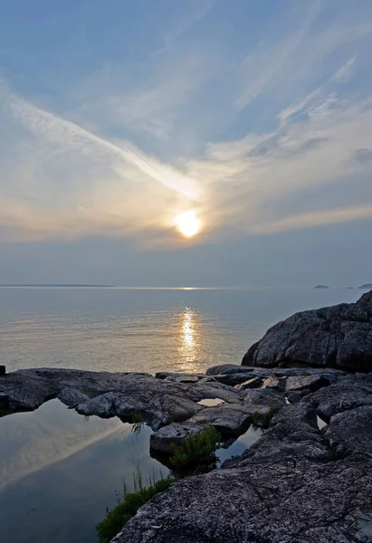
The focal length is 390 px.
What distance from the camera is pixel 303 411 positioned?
16.0 meters

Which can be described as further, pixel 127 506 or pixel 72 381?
pixel 72 381

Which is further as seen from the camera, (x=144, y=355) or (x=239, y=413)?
(x=144, y=355)

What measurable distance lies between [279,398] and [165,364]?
22.7 m

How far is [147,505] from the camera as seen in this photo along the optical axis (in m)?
7.90

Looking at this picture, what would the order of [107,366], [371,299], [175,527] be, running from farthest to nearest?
[107,366]
[371,299]
[175,527]

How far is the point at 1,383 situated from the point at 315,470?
17.3 metres

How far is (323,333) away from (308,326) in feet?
4.58

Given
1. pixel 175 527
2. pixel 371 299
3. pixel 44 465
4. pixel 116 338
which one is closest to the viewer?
pixel 175 527

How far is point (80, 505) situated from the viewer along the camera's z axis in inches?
416

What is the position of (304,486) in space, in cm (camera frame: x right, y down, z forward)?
(252, 456, 834)

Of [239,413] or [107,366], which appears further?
[107,366]

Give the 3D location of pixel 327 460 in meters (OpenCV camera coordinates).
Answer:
(3.72, 4.98, 10.37)

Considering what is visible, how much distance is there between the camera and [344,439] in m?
11.5

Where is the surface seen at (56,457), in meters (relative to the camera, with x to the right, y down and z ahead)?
(-4.66, 6.70, 14.17)

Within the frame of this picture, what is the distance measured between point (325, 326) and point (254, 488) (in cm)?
2716

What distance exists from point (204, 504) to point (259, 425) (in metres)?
9.84

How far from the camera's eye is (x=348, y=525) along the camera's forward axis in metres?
6.78

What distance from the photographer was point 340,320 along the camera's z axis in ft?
108

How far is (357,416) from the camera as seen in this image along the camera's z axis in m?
13.3

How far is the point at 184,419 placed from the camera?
1755 cm

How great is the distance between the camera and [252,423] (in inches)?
671

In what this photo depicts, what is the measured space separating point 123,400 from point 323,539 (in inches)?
570
